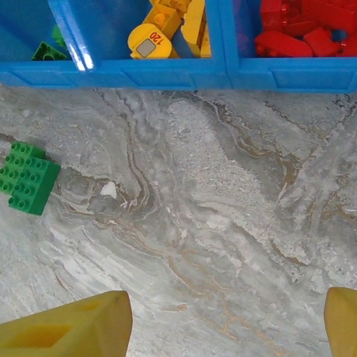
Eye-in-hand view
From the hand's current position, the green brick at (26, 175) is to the left.
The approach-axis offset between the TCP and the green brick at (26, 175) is 25.7 cm.
